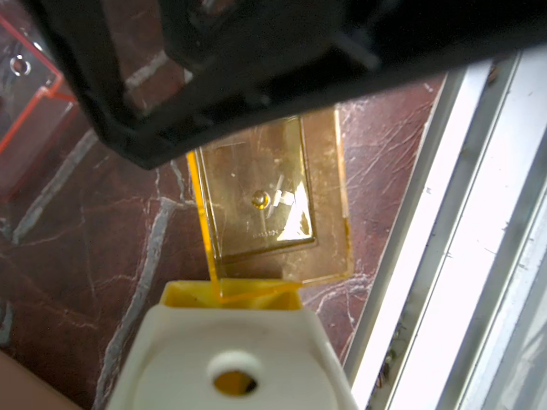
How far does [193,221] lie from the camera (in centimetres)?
12.2

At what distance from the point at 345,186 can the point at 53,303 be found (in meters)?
0.123

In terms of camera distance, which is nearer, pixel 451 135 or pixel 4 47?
pixel 4 47

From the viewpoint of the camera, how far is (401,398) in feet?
0.480

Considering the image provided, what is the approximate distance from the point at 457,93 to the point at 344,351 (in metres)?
0.106

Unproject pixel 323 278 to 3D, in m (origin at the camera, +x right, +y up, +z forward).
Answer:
(0.019, -0.028, 0.134)

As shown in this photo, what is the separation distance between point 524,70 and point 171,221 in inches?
5.80

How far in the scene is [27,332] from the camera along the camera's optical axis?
4.48 inches

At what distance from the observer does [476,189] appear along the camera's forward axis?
0.465ft

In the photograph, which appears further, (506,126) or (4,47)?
(506,126)

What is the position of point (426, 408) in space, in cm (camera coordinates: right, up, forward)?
(6.5, -8.3, 14.9)

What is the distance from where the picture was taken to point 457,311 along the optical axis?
0.146m

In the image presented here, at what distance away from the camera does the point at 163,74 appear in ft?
0.373

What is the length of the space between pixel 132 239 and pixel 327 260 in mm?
78

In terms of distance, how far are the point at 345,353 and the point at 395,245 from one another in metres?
0.048

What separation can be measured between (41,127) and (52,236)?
38 millimetres

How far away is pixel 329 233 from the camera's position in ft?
0.436

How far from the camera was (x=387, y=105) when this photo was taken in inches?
5.17

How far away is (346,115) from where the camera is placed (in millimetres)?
129

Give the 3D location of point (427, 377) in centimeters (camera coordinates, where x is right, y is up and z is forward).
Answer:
(6.5, -7.0, 14.7)
